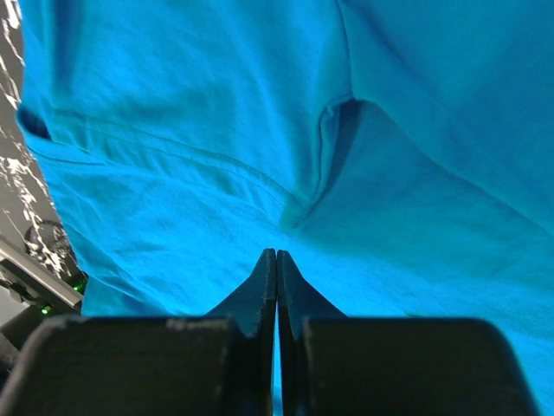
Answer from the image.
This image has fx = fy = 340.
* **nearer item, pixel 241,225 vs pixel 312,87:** Pixel 312,87.
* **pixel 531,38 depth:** 0.086m.
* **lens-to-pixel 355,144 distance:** 0.124m.
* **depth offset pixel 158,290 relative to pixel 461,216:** 0.130m.
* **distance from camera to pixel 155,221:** 0.211m.
